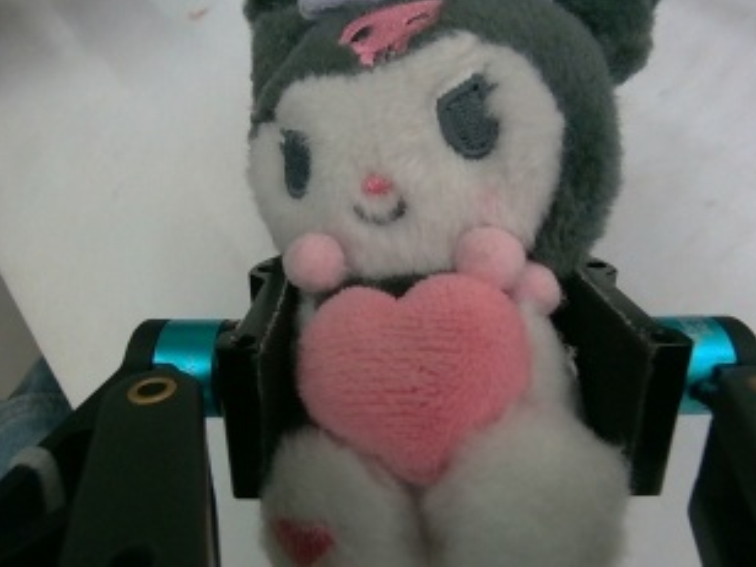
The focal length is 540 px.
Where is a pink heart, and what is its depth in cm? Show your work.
Location: (408, 371)
Opposite edges: (336, 436), (485, 283)
Apparent size = √((485 - 336)² + (436 - 283)²) = 214 px
Real size ≈ 2.9 cm
Depth = focal length × real size / apparent size = 540 × 2.9 / 214 = 7.3 cm
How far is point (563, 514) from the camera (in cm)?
6.3
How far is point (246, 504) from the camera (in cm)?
15.9
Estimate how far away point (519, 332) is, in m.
0.072
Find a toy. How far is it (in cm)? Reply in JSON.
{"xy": [403, 163], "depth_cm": 7.7}
